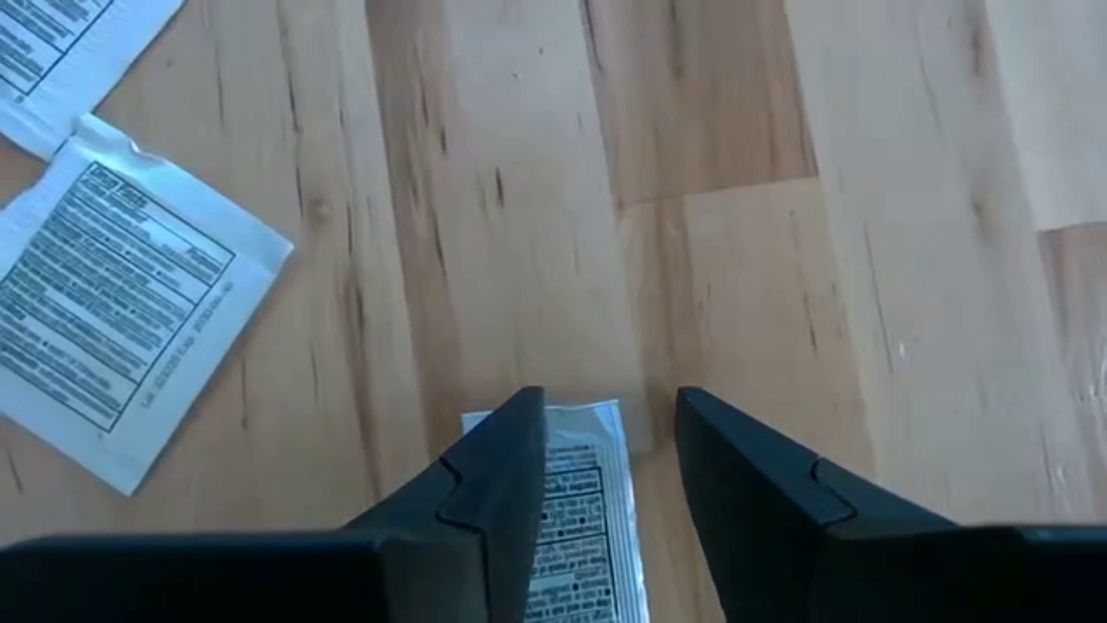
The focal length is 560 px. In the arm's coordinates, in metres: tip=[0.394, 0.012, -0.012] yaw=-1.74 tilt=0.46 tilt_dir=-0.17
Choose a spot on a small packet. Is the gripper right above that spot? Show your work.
Small packet: pixel (583, 504)
Going straight down, the gripper lands at: (612, 408)
Offset right in the image ≈ -0.006 m
Offset up in the image ≈ -0.019 m
Image right, in the arm's axes = (cos(yaw), sin(yaw)) = (cos(-1.74), sin(-1.74)) = (-0.168, -0.986)
Image up, in the arm's axes = (-sin(yaw), cos(yaw)) = (0.986, -0.168)
Move = offset right · image right + offset up · image up = -0.006 · (-0.168, -0.986) + (-0.019) · (0.986, -0.168) = (-0.018, 0.009) m
Target = tip + move = (0.394, 0.012) + (-0.018, 0.009) = (0.376, 0.021) m
Distance to move = √((-0.018)² + 0.009²) = 0.02012 m
Lined up (within 0.02 m)? 0.02012 ≥ 0.02, so no
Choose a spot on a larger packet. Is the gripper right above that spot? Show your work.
Larger packet: pixel (120, 307)
Going straight down, the gripper lands at: (612, 408)
Offset right in the image ≈ -0.100 m
Offset up in the image ≈ 0.019 m
Image right, in the arm's axes = (cos(yaw), sin(yaw)) = (cos(-1.74), sin(-1.74)) = (-0.168, -0.986)
Image up, in the arm's axes = (-sin(yaw), cos(yaw)) = (0.986, -0.168)
Move = offset right · image right + offset up · image up = -0.100 · (-0.168, -0.986) + 0.019 · (0.986, -0.168) = (0.036, 0.095) m
Target = tip + move = (0.394, 0.012) + (0.036, 0.095) = (0.430, 0.107) m
Distance to move = √(0.036² + 0.095²) = 0.102 m
Lined up (within 0.02 m)? 0.102 ≥ 0.02, so no
